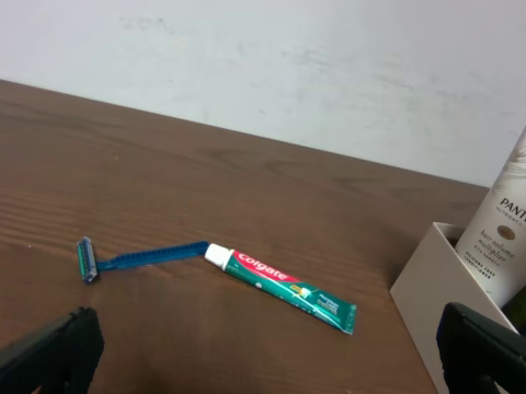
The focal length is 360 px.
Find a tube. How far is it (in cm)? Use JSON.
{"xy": [282, 285], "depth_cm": 31.6}
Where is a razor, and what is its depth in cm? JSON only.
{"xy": [145, 257], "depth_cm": 31.9}
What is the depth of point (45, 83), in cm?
57.5
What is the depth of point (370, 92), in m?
0.575
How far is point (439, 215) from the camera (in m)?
0.533
